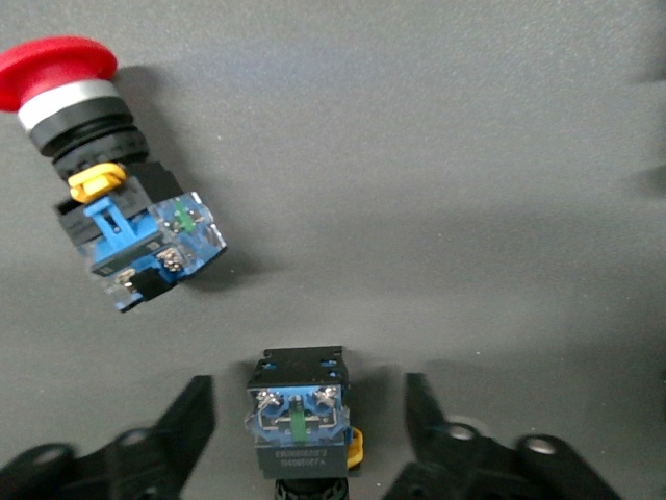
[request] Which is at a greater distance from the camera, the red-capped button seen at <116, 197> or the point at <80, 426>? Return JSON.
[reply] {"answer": "point at <80, 426>"}
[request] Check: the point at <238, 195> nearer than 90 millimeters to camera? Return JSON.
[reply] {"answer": false}
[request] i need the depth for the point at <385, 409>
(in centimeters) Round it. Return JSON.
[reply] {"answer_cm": 17}
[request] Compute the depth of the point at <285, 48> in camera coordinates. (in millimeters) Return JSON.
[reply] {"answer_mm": 136}
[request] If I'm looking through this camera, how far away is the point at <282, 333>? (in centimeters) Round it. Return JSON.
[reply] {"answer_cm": 16}
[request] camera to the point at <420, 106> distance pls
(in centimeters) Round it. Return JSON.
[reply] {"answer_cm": 14}
